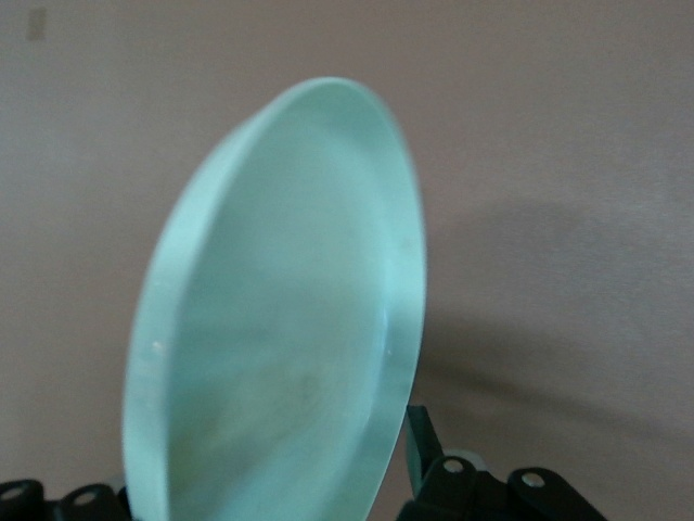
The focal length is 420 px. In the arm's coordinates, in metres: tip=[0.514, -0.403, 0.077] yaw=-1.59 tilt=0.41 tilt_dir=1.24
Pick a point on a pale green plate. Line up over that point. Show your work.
Pale green plate: pixel (278, 330)
Spot straight below the gripper: (361, 397)
Offset right in the picture: about -0.013 m
Offset up in the picture: about 0.037 m
Picture right, in the arm's axes = (cos(yaw), sin(yaw)) = (cos(-1.59), sin(-1.59)) = (-0.019, -1.000)
Picture up, in the arm's axes = (-sin(yaw), cos(yaw)) = (1.000, -0.019)
Move = offset right * picture right + offset up * picture up = -0.013 * (-0.019, -1.000) + 0.037 * (1.000, -0.019) = (0.037, 0.012) m
New position = tip + move = (0.514, -0.403) + (0.037, 0.012) = (0.551, -0.391) m
Length of the move = sqrt(0.037^2 + 0.012^2) = 0.039 m
Lined up to begin with (within 0.02 m)? 0.039 >= 0.02, so no
